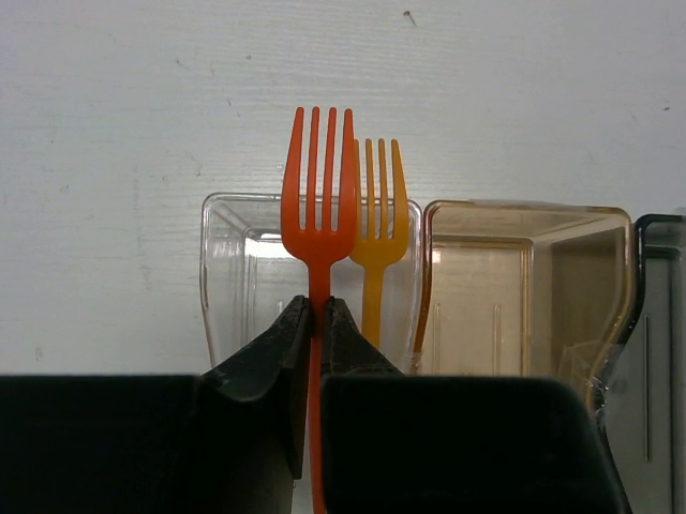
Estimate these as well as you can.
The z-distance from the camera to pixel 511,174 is 22.4 cm.
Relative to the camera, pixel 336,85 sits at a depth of 22.2 cm.
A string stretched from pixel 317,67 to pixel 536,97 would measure 11.9 cm.
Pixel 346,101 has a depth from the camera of 22.2 cm.
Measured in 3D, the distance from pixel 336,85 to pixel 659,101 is 17.9 cm.
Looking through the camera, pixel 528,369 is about 21.8 cm away.
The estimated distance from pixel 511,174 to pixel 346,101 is 9.6 cm.
